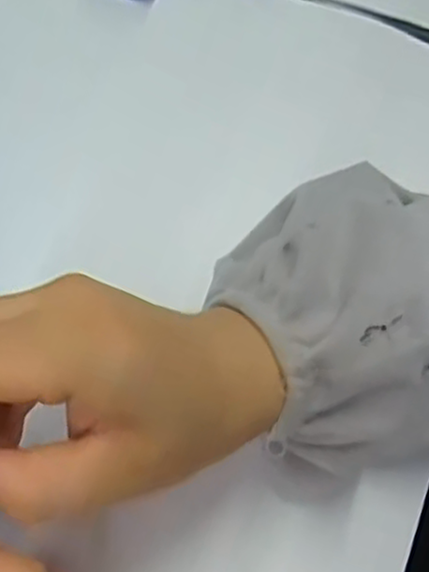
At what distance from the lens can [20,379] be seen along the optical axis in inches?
7.58

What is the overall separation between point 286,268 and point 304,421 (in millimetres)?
54

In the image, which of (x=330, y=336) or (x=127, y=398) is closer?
(x=127, y=398)

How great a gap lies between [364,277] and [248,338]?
46mm

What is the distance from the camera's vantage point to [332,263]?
0.264 m

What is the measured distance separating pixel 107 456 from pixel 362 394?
9.3 centimetres

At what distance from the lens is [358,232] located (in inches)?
10.80

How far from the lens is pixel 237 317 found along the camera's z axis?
260 mm

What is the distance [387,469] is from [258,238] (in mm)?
114

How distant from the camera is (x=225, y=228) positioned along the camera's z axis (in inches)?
21.67

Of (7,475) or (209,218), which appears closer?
(7,475)

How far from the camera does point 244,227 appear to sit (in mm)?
546

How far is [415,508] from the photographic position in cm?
29.5

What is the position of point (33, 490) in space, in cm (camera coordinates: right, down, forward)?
(-5.2, 5.9, 19.7)

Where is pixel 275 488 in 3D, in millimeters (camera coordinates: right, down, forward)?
(26, 85, 297)

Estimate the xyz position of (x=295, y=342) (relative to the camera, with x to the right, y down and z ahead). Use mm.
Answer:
(27, 20, 248)

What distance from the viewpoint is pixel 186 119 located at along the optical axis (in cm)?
50.0

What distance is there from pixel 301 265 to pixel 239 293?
0.024m

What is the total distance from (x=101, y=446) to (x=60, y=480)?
0.61 inches

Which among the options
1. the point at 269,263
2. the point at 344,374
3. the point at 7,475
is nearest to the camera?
the point at 7,475

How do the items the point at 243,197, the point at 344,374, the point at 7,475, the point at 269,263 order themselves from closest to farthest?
1. the point at 7,475
2. the point at 344,374
3. the point at 269,263
4. the point at 243,197

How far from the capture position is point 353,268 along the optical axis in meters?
0.263

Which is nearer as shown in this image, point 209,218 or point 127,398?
point 127,398
